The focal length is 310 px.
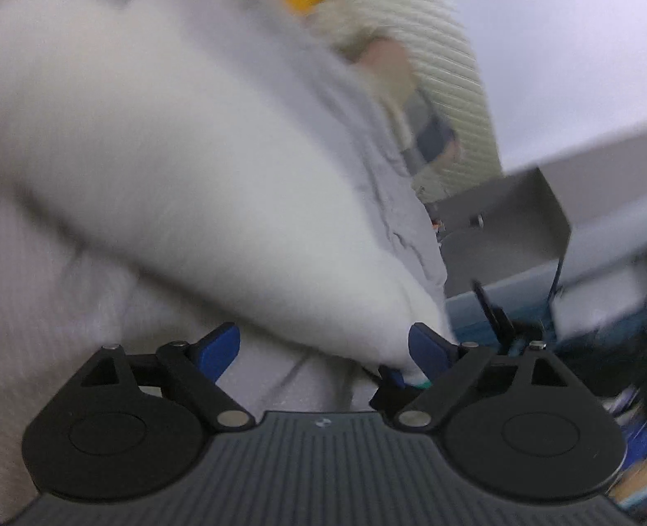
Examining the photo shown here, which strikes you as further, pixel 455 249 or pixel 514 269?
pixel 455 249

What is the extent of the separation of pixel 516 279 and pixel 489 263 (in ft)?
0.698

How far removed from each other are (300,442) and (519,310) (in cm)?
275.2

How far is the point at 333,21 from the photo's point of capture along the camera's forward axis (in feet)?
2.703

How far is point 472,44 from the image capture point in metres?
0.928

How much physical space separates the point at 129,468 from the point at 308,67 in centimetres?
66.7

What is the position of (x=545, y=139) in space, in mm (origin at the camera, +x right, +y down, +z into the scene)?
(1300, -714, 1341)

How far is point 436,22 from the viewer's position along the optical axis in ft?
2.691

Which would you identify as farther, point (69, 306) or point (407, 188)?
point (407, 188)

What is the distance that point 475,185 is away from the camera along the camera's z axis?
1.530 m

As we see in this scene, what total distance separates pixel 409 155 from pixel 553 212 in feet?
3.413

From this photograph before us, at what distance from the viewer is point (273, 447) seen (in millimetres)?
53

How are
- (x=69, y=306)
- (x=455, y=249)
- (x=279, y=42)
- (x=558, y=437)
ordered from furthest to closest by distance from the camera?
(x=455, y=249), (x=279, y=42), (x=69, y=306), (x=558, y=437)

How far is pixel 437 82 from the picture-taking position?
102.2cm

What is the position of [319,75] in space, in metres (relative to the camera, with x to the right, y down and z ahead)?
(-0.009, -0.408, 0.580)

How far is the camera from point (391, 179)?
34.01 inches

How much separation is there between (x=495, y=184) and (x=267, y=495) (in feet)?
6.122

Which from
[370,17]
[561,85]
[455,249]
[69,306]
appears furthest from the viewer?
[455,249]

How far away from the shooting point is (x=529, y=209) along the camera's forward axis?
1.672m

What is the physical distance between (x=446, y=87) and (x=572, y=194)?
38.07 inches

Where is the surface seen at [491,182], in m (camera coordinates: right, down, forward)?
(0.956, -0.454, 1.528)

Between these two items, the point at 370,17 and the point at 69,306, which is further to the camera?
the point at 370,17

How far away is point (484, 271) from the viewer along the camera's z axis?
1.756 metres
